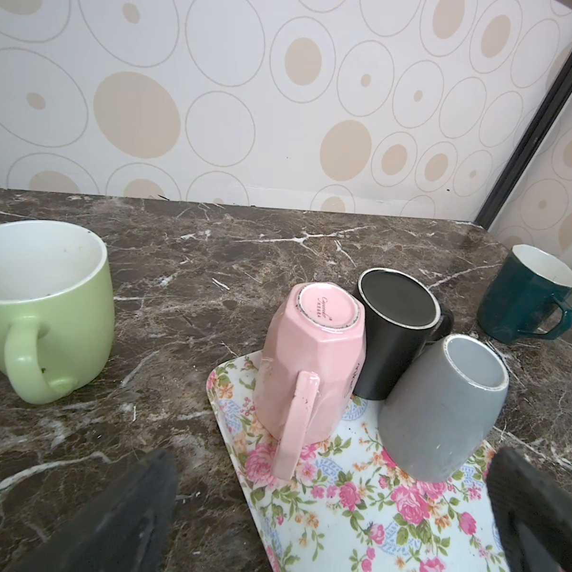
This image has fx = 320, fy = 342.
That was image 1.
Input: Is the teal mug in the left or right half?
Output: Right
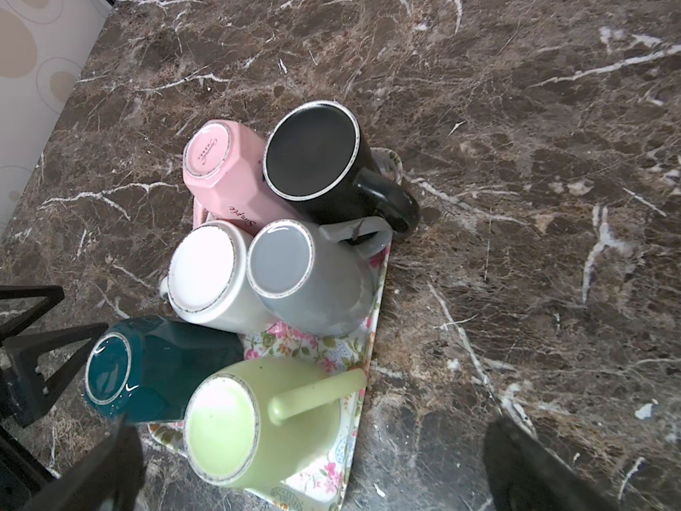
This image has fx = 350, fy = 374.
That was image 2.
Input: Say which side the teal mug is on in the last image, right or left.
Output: Left
